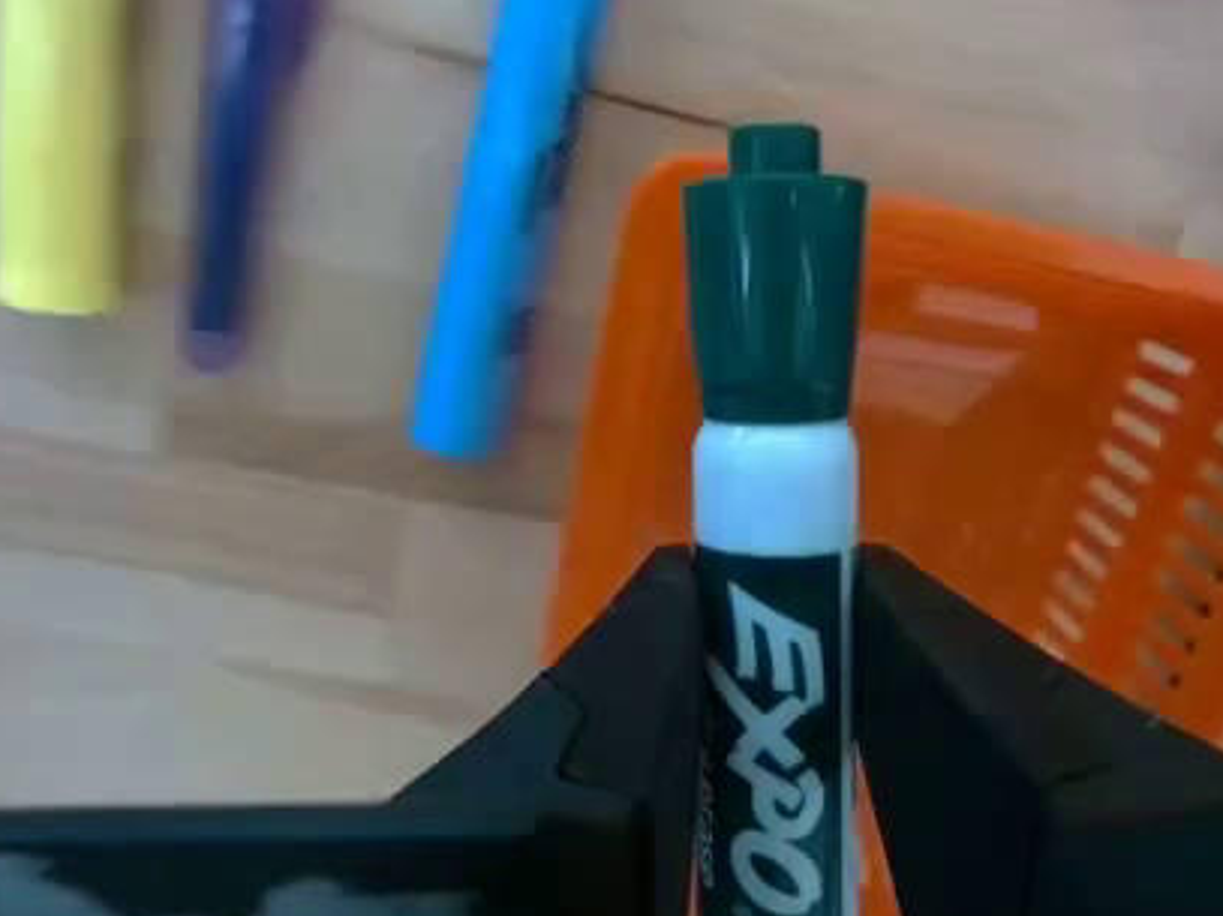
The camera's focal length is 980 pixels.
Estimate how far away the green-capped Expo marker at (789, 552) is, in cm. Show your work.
True span ~ 1.5 cm
Edge pixels: (695, 552), (851, 552)
Span in pixels = 851 - 695 = 156 px
Depth = focal length * true span / span in pixels = 980 * 1.5 / 156 = 9.4 cm
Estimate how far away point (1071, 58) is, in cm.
17.6
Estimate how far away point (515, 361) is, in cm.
18.4
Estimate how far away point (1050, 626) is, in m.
0.22
